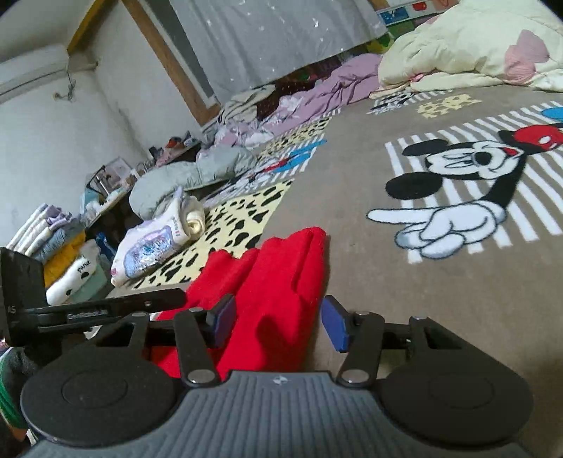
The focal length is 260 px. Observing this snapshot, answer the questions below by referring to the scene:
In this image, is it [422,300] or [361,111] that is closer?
[422,300]

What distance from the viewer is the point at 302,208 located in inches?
13.78

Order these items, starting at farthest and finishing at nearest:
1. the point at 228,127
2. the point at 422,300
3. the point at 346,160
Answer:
the point at 228,127, the point at 346,160, the point at 422,300

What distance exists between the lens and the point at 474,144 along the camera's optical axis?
24.4 centimetres

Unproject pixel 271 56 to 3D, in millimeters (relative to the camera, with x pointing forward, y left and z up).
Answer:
(1289, 44, 1083)

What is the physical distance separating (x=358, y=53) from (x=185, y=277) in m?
1.506

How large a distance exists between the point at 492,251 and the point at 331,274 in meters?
0.132

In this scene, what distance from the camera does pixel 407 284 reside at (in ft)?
0.535

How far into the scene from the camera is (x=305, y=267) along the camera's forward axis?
0.216 metres

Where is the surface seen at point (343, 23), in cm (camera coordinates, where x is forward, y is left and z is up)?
(102.4, -35.0, 115.7)

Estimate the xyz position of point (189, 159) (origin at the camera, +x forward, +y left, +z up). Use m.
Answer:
(1.848, 0.677, 0.596)

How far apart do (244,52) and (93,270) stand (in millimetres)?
1473

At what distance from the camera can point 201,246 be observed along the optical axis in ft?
1.387

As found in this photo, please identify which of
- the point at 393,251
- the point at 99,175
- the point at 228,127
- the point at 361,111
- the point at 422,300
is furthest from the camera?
the point at 99,175

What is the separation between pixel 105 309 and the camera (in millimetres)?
163

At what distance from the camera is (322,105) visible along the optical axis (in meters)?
1.036

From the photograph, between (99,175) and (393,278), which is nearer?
(393,278)

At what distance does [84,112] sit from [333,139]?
7.405 feet

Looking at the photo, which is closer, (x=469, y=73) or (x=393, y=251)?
(x=393, y=251)

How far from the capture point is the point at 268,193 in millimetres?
481

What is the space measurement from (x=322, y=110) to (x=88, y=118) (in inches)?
78.67

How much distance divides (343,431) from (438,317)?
0.122 meters

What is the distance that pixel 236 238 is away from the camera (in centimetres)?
37.8
